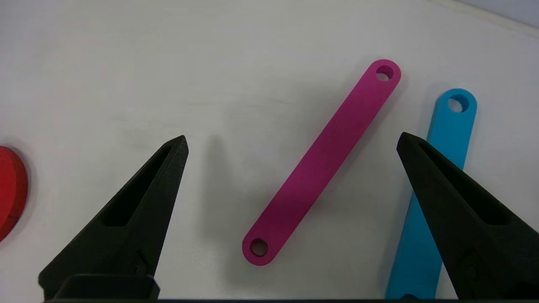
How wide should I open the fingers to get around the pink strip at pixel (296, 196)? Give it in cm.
1.8 centimeters.

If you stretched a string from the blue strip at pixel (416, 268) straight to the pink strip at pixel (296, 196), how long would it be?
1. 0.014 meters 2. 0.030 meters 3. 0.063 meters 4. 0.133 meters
3. 0.063 meters

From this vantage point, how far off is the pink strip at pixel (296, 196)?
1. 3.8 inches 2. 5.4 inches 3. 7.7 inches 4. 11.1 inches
2. 5.4 inches

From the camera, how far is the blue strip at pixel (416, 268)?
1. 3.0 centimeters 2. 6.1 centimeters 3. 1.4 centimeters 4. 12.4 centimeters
4. 12.4 centimeters

